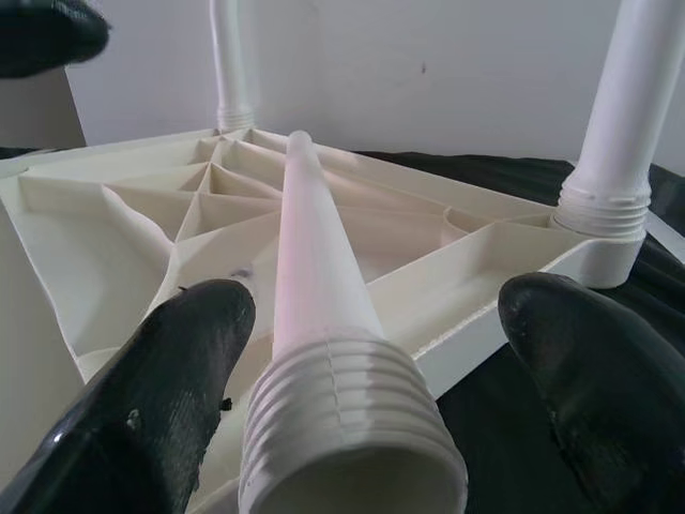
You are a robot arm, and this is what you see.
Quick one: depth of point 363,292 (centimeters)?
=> 14.3 cm, roughly.
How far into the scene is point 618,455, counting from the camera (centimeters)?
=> It's 6.3 cm away.
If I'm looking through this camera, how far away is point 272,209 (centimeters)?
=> 33.9 cm.
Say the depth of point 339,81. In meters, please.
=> 0.599 m from the camera.
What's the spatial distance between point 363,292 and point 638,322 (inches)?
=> Straight line: 3.3 in.
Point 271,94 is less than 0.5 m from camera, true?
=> no
